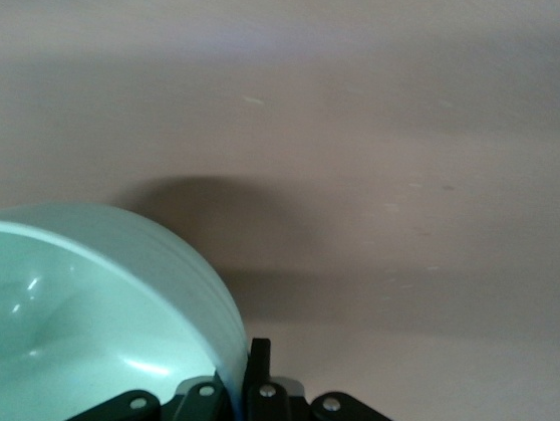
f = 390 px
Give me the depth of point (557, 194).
15.0 cm.
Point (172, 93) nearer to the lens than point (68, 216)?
No.
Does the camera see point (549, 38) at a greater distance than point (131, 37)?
No.
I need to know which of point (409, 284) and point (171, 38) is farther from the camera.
Point (409, 284).
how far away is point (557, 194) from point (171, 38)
16.0 cm.
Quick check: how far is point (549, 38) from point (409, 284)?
10.7 cm.
